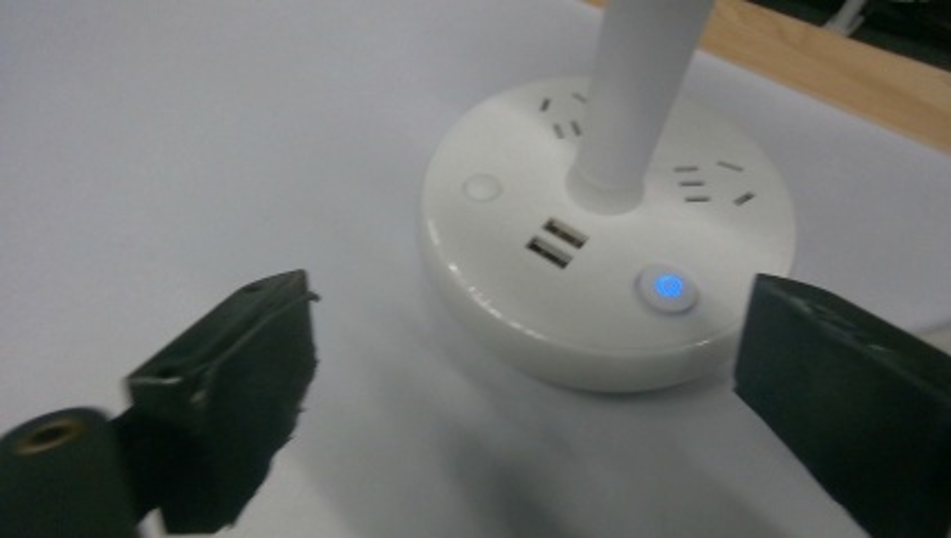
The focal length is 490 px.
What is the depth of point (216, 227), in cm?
18.5
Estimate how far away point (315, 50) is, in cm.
24.6
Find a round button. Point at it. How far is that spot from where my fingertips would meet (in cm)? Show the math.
Where the fingertips would meet: pixel (513, 297), depth ≈ 11.2 cm
Round button: pixel (669, 292), depth ≈ 13.2 cm
Forward = object depth - fingertip depth = 13.2 - 11.2 = 2.0 cm
Right of the fingertips ≈ 4.4 cm
Down from the fingertips ≈ 0.0 cm
Total distance = √(forward² + right² + down²) = √(2.0² + 4.4² + 0.0²) = 4.8 cm
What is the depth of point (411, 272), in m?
0.172
